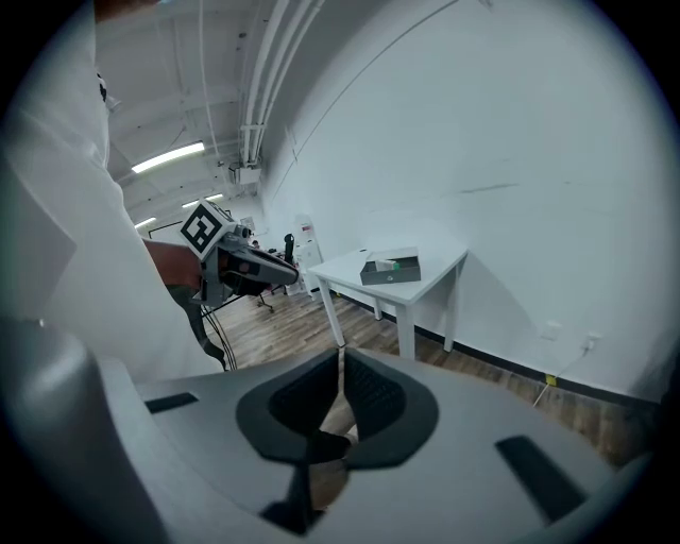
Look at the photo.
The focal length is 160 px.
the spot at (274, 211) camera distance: 3.53m
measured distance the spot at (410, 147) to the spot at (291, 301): 2.33m
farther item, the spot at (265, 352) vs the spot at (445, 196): The spot at (265, 352)
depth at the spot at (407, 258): 0.65m
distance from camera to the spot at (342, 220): 1.52m
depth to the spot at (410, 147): 0.74m
